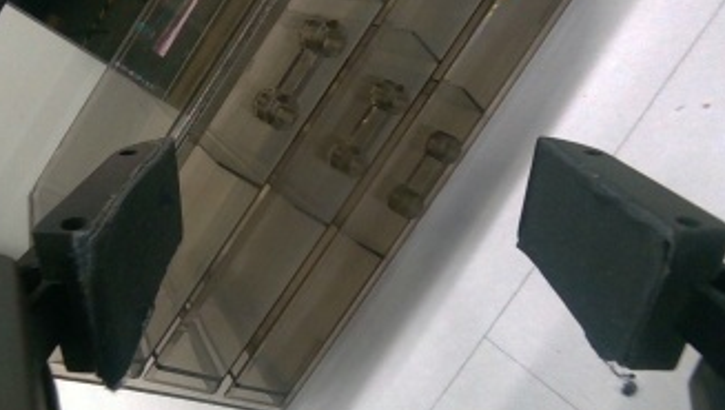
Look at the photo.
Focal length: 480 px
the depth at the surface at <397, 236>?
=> 0.197 metres.
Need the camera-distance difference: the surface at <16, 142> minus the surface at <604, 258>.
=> 0.961 metres.
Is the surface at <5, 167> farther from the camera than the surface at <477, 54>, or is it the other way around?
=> The surface at <5, 167>.
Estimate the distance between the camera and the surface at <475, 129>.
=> 0.197 metres.
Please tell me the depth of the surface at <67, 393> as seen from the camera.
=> 0.327 metres.
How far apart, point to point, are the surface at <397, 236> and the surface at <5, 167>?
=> 1.196 metres.
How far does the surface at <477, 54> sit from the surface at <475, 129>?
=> 0.030 metres.
